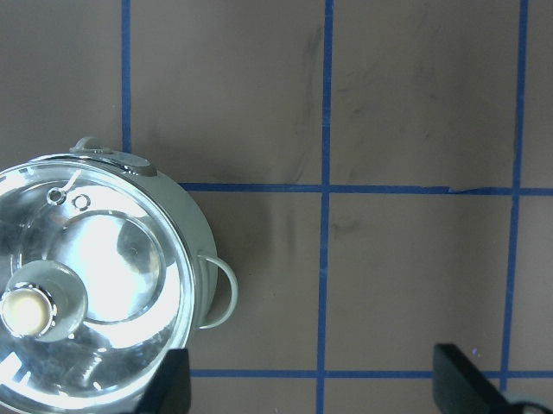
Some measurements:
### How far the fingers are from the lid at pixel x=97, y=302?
around 13.5 inches

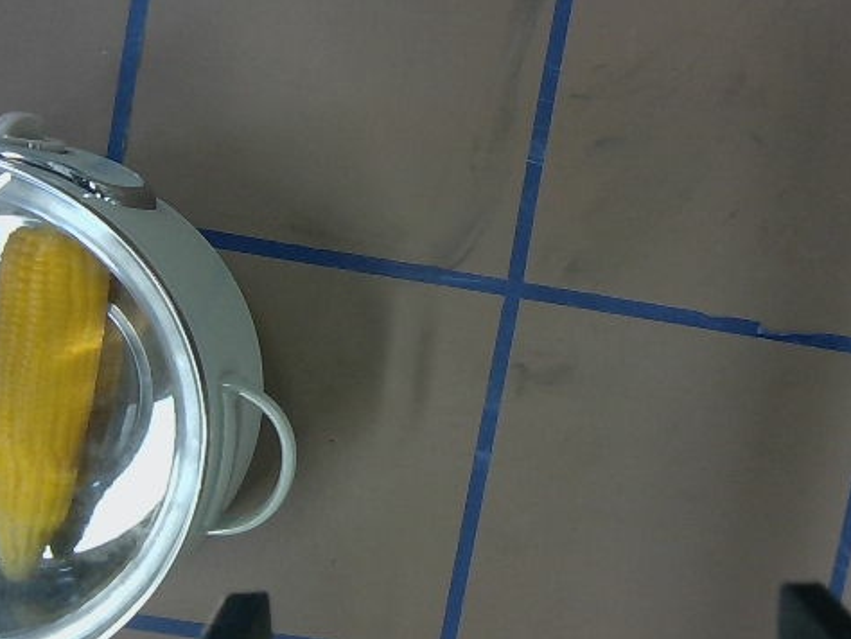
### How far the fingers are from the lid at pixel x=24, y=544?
around 13.7 inches

